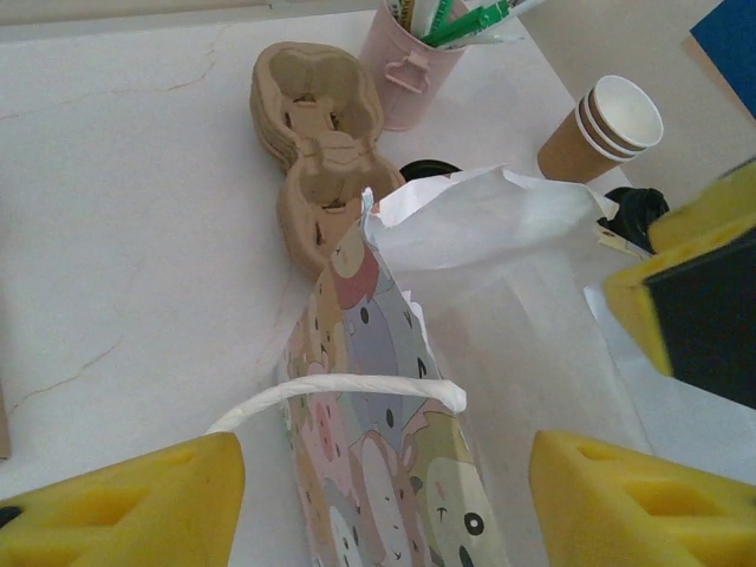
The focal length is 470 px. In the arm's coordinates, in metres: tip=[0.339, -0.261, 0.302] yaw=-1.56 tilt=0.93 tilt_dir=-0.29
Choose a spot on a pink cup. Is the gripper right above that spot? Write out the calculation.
Pink cup: pixel (408, 70)
Spot straight below the gripper: (243, 484)
Error right in the image ≈ 0.099 m
Error up in the image ≈ 0.349 m
Image right, in the arm's axes = (cos(yaw), sin(yaw)) = (cos(-1.56), sin(-1.56)) = (0.011, -1.000)
Image up, in the arm's axes = (-sin(yaw), cos(yaw)) = (1.000, 0.011)
Move = error right * image right + error up * image up = 0.099 * (0.011, -1.000) + 0.349 * (1.000, 0.011) = (0.350, -0.095) m
Goal = tip + move = (0.339, -0.261) + (0.350, -0.095) = (0.689, -0.356) m
Length of the move = sqrt(0.350^2 + (-0.095)^2) = 0.363 m
Lined up (within 0.02 m)? 0.363 >= 0.02, so no
